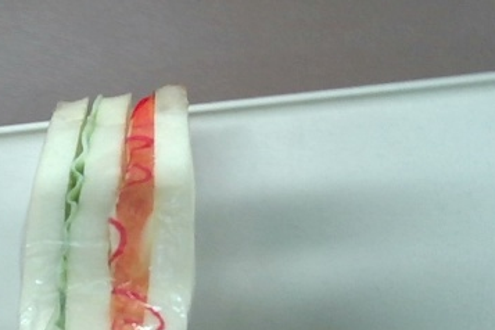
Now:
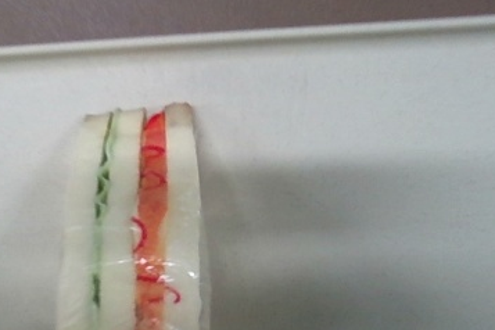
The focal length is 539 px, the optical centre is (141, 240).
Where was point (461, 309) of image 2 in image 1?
[443, 313]
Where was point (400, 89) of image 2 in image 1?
[378, 136]
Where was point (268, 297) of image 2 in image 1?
[283, 315]
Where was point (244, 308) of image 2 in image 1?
[263, 326]
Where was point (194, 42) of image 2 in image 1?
[210, 108]
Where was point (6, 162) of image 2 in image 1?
hidden
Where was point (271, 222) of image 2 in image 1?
[281, 251]
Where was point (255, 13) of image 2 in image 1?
[258, 82]
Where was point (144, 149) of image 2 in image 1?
moved
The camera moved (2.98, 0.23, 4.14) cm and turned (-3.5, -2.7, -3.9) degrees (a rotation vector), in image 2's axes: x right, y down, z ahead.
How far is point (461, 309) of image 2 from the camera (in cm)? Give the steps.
Same point in image 1: (443, 313)
Lens distortion: small
Without the rotation = (443, 313) rotated by (3.5, 2.7, 3.9) degrees = (470, 303)
Shift in x = 470 - 461 = 9 px, too small to triangulate
Depth: about 24.4 cm
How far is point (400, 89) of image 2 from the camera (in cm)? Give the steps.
Same point in image 1: (378, 136)
Lens distortion: small
Without the rotation = (378, 136) rotated by (3.5, 2.7, 3.9) degrees = (420, 117)
Shift in y = 117 - 89 = 28 px
Pixels from centre = 117 - 240 = -123 px
Depth = (focal length * move down - pixels from centre * move ahead) / shift = (539 * 0.23 - (-123) * 4.14) / 28 = (123.97 - (-509.22)) / 28 = 633.19 / 28 = 22.6 cm
